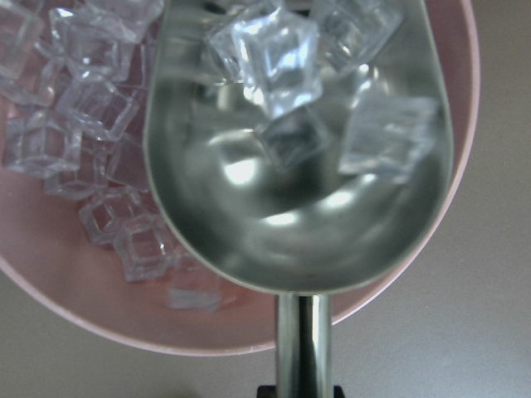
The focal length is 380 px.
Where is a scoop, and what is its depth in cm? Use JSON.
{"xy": [304, 234], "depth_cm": 13.4}
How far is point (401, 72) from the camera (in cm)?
14.2
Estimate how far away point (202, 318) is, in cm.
17.4
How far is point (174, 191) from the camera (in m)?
0.129
